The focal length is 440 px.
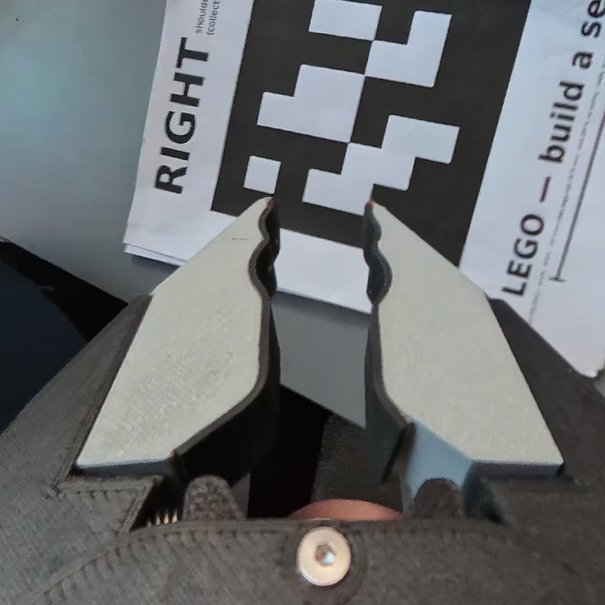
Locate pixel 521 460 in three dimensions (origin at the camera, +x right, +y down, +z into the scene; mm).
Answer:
(32, 22, 66)

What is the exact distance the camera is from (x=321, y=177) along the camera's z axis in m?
0.249

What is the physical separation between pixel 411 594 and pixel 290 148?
23.6cm

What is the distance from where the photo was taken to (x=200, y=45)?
0.839 feet

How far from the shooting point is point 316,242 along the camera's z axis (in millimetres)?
256

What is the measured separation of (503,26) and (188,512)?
25.5 cm

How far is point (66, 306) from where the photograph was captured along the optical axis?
290 millimetres

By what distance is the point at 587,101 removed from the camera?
0.674 ft

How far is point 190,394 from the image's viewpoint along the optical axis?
0.077 metres

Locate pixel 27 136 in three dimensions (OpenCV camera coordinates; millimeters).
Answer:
(-187, -116, 300)

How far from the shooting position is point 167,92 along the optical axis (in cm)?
26.6

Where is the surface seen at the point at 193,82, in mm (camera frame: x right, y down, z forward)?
(-67, -137, 261)

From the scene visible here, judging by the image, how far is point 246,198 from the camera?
0.867 ft

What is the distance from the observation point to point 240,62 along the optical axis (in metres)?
0.251

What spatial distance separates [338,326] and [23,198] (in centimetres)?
23.4
